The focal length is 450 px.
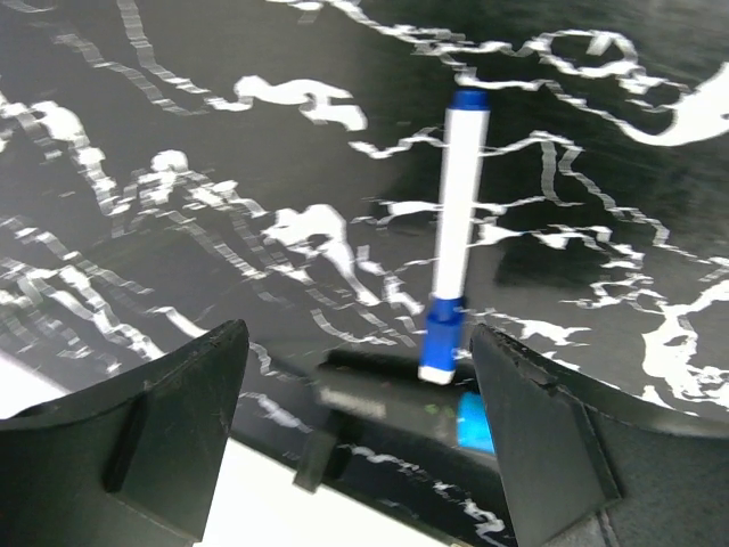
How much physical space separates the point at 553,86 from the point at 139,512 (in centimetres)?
14.5

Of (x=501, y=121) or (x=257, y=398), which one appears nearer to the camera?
(x=501, y=121)

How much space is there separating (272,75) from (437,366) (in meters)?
0.13

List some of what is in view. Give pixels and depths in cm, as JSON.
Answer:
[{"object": "blue-capped white marker", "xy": [453, 245], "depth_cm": 16.0}, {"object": "blurred dark stick", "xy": [376, 382], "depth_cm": 20.1}]

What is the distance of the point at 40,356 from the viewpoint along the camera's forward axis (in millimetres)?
369

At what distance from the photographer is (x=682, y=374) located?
15.1cm

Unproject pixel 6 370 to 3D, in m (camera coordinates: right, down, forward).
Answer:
(-0.338, 0.087, 0.412)

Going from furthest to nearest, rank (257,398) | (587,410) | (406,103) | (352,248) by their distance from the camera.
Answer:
(257,398) > (352,248) > (406,103) > (587,410)

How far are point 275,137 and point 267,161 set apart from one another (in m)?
0.01

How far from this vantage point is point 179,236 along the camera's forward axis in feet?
0.74

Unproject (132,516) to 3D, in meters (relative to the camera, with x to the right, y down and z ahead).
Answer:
(-0.042, 0.043, 0.078)

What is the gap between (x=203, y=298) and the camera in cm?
24.1

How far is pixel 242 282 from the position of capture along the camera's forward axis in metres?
0.22

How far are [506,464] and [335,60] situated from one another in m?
0.14

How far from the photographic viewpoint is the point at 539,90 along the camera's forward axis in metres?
0.13

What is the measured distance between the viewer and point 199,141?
0.630 ft

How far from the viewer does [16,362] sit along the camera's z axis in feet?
1.31

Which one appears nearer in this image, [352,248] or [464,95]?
[464,95]
